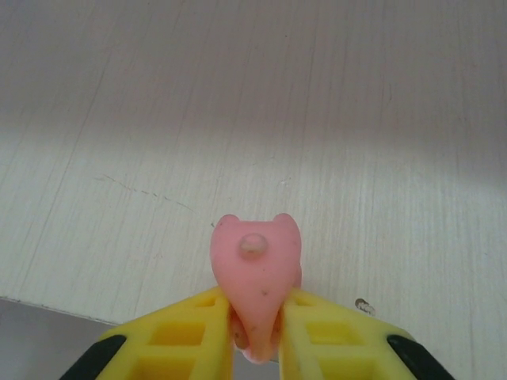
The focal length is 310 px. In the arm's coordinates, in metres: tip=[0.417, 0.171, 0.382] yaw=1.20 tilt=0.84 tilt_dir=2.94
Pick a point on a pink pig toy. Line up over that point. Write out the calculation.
Pink pig toy: at (255, 261)
Spot straight below the gripper: (256, 301)
Error right in the image ≈ 0.004 m
Error up in the image ≈ 0.009 m
Image right, in the arm's axes = (cos(yaw), sin(yaw)) = (cos(1.20), sin(1.20)) = (0.362, 0.932)
Image up, in the arm's axes = (-sin(yaw), cos(yaw)) = (-0.932, 0.362)
Move = error right · image right + error up · image up = 0.004 · (0.362, 0.932) + 0.009 · (-0.932, 0.362) = (-0.007, 0.007) m
Target = tip + move = (0.417, 0.171) + (-0.007, 0.007) = (0.410, 0.178) m
Length of the move = √((-0.007)² + 0.007²) = 0.010 m
Already lined up (within 0.02 m)? 0.010 < 0.02, so yes
